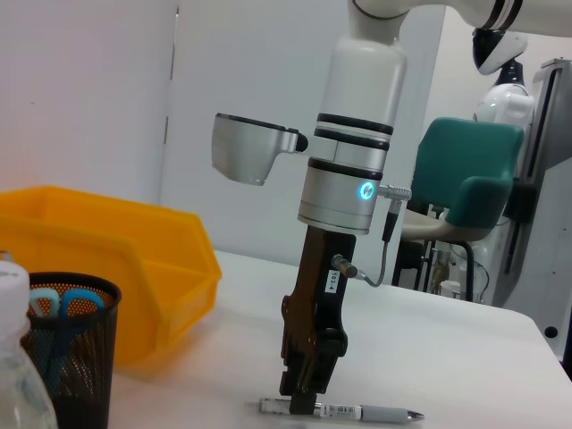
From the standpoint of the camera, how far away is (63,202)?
1.985 feet

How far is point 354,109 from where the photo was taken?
0.384 metres

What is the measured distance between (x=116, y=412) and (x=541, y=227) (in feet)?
6.118

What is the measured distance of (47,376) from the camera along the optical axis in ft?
1.112

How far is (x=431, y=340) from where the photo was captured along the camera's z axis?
2.131 feet

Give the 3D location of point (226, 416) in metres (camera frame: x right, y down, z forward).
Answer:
(-0.043, 0.159, 0.436)

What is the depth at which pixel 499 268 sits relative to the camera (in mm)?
2069

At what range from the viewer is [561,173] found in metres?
1.903

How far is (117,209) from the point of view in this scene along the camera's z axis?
1.938 ft

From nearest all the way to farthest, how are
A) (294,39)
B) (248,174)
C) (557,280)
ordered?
(248,174) < (294,39) < (557,280)

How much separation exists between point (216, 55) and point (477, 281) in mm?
1429

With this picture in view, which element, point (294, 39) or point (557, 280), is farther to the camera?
point (557, 280)

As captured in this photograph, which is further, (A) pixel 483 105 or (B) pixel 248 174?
(A) pixel 483 105

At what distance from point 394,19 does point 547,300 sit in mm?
1865

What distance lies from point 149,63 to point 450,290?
1.691m

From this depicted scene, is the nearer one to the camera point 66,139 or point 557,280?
point 66,139

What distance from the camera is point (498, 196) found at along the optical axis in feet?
4.760

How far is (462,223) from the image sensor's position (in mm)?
1437

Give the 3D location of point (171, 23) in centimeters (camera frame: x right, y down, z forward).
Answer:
(-16.8, -29.8, 84.6)

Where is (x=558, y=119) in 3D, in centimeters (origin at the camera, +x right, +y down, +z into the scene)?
(96.1, -33.7, 190.2)

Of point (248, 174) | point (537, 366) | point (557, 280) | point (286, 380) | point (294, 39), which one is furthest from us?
point (557, 280)

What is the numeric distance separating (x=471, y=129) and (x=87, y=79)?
4.471 feet

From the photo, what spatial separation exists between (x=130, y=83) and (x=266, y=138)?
46.3 centimetres
